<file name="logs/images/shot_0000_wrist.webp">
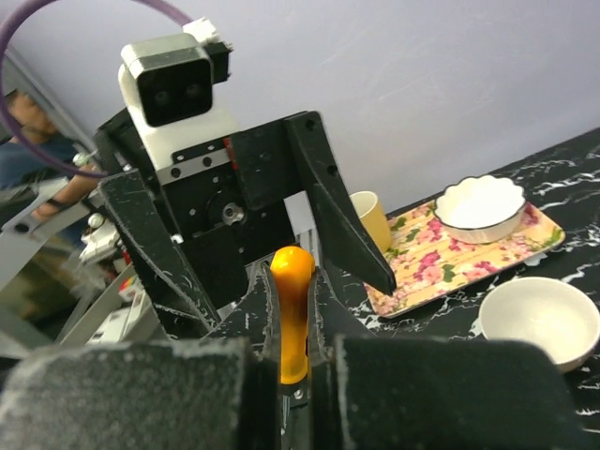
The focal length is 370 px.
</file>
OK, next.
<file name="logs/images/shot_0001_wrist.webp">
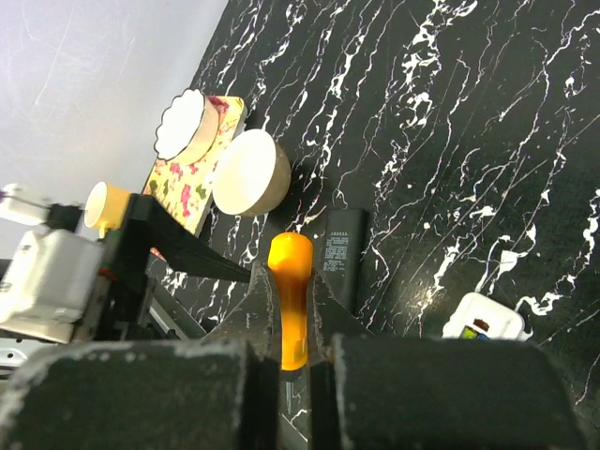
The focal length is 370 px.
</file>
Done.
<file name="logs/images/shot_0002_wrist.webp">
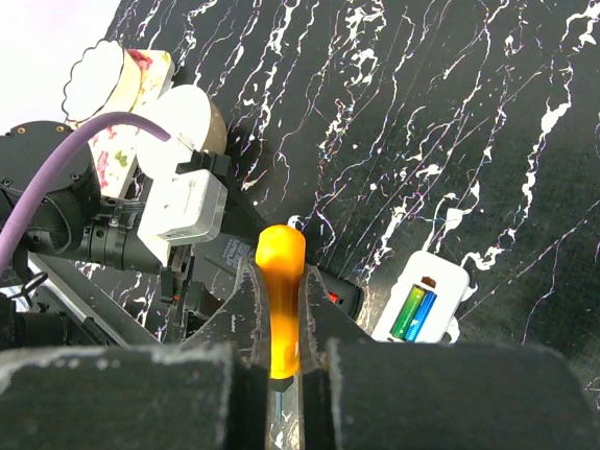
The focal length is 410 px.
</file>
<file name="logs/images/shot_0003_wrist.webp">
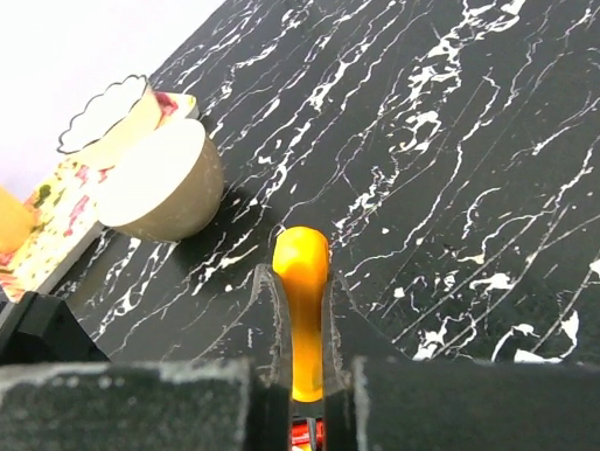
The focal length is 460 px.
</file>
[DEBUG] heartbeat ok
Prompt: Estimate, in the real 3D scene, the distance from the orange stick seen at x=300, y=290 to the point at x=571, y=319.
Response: 15.4cm

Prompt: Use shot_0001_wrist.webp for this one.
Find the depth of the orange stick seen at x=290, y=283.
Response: 13.0cm

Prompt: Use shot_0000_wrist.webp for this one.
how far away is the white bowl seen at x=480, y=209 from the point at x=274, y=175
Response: 46.1cm

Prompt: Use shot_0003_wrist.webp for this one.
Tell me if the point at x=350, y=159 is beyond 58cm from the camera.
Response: no

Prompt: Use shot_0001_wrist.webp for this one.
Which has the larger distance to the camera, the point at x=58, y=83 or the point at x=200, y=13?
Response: the point at x=200, y=13

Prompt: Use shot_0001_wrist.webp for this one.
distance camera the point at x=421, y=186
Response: 37.8cm

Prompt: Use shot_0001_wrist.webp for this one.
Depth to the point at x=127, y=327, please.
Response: 26.5cm

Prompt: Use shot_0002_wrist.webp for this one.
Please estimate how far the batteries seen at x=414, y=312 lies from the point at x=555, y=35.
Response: 25.9cm

